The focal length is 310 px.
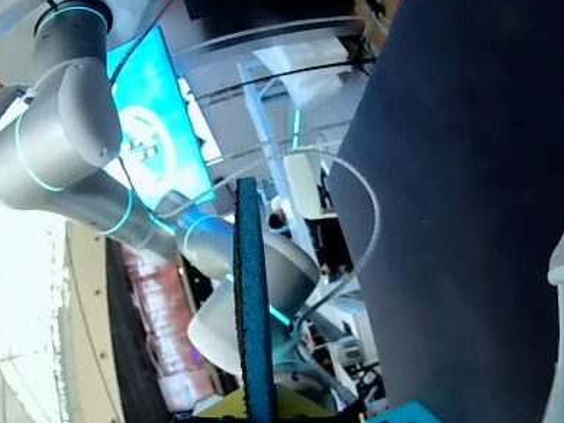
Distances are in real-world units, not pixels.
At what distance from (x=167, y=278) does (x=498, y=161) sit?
673.5 cm

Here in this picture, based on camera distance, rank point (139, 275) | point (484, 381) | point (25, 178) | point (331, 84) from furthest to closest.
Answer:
point (139, 275) → point (331, 84) → point (484, 381) → point (25, 178)

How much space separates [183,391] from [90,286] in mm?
3076

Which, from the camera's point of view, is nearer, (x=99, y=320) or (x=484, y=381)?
(x=484, y=381)

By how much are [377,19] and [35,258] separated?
6107 mm

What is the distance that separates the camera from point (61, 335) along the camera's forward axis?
4.30 meters

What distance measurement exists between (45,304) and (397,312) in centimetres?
600.9

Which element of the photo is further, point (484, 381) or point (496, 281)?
point (484, 381)

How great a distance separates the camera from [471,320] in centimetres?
34.7

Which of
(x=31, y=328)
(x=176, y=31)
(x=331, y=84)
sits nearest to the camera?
(x=176, y=31)

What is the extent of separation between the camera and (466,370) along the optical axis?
0.36 metres

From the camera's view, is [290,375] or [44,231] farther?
[44,231]

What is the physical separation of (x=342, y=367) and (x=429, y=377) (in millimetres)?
1838

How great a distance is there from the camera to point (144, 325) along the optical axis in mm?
5884

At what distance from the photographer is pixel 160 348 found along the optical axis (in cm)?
582.8

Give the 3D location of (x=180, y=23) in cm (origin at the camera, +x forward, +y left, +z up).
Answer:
(144.1, 54.1, 109.6)

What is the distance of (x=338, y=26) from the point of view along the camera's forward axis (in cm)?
164.6

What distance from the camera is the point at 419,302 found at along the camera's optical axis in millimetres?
512

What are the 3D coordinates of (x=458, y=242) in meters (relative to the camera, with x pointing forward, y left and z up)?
(0.357, -0.234, -0.032)

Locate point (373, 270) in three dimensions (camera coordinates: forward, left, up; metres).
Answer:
(0.756, -0.236, -0.145)

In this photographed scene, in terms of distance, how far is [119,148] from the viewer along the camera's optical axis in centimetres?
32.8

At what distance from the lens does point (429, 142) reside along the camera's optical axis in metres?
0.37

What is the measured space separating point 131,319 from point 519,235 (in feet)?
22.78
